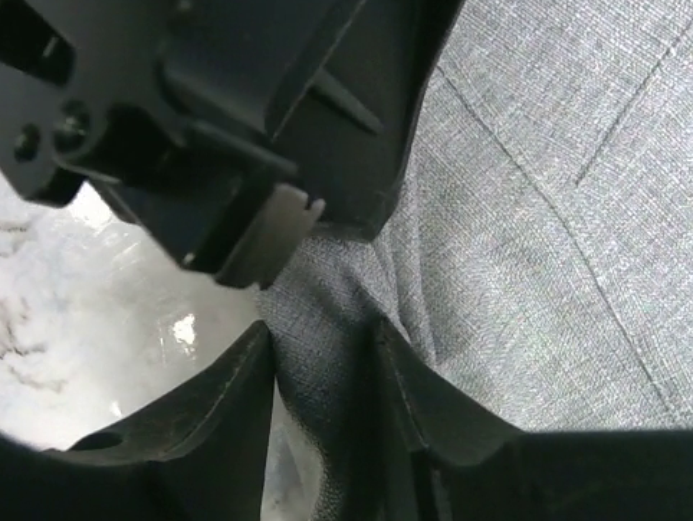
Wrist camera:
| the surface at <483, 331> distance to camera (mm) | 160 |
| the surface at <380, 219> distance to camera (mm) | 127 |
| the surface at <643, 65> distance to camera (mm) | 148 |
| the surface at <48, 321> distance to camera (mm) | 146 |
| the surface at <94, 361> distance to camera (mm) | 150 |
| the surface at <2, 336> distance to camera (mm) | 145 |
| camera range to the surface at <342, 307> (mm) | 142 |
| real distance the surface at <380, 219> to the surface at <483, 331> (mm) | 54 |
